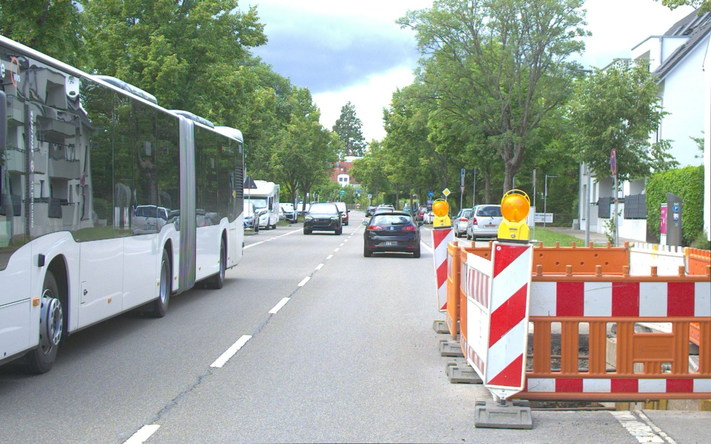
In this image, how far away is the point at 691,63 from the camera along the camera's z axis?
57322 mm

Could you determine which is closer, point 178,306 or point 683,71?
point 178,306

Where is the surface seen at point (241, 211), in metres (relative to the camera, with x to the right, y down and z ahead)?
(-2.13, -0.12, 24.17)

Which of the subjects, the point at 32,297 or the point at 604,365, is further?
the point at 604,365

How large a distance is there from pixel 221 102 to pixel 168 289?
110ft

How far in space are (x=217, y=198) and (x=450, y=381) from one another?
1024 cm

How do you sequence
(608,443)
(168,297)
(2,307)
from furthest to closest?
1. (168,297)
2. (2,307)
3. (608,443)

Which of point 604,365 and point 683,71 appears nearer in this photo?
point 604,365

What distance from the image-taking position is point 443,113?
258 feet

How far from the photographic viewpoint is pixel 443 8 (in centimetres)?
6922

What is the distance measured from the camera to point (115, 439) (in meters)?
8.55

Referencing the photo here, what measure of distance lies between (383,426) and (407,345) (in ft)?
17.3

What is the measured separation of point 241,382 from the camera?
1119 centimetres

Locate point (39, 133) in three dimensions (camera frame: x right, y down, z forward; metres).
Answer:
(-2.48, -0.66, 10.01)

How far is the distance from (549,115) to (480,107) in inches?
180

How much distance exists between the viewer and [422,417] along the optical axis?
31.0ft

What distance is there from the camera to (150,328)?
52.9 feet

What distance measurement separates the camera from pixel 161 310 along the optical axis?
56.7 ft

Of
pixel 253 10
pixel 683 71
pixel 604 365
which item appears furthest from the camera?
pixel 683 71

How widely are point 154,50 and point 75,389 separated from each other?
1516 inches

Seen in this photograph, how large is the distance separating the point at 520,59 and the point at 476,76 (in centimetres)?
331

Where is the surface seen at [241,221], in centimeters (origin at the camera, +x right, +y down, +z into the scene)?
(-211, 6, 2410)

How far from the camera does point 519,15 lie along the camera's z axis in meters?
69.4
